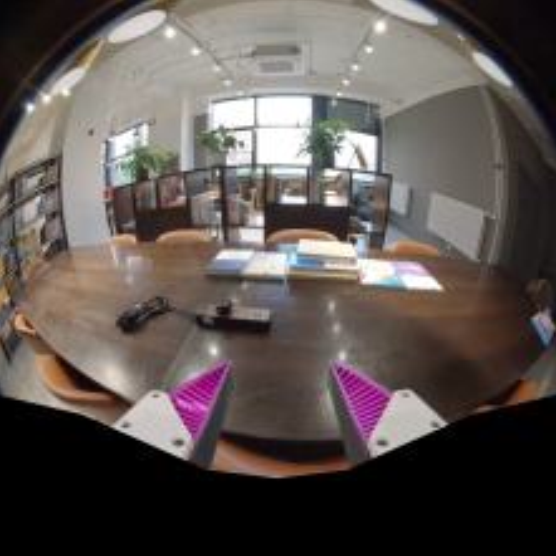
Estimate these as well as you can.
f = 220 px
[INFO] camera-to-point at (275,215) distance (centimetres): 198
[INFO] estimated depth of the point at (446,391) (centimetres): 35
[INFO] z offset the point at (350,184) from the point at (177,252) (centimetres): 68
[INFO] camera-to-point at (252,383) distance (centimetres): 43
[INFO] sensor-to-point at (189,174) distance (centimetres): 198
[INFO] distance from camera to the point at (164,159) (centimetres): 209
